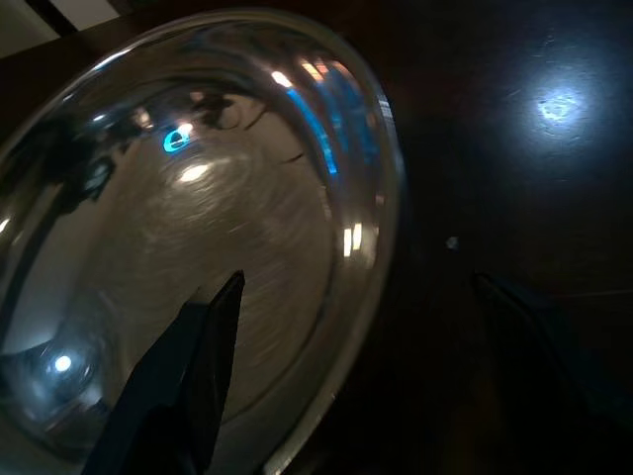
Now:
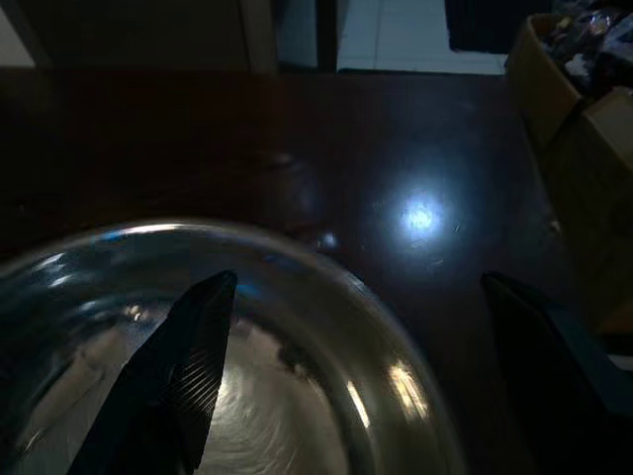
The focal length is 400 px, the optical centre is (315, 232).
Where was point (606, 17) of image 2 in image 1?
out of view
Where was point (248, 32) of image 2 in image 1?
out of view
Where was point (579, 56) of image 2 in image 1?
out of view
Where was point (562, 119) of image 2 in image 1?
out of view
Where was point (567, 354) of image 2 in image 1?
on the gripper
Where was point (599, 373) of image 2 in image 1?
on the gripper
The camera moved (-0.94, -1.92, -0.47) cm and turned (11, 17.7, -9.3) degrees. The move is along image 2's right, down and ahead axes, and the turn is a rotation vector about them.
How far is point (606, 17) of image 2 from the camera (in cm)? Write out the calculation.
Same point in image 1: out of view, so can't triangulate
Depth ≈ 88.2 cm
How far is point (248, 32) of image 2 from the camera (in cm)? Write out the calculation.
Same point in image 1: out of view, so can't triangulate
Depth ≈ 73.6 cm
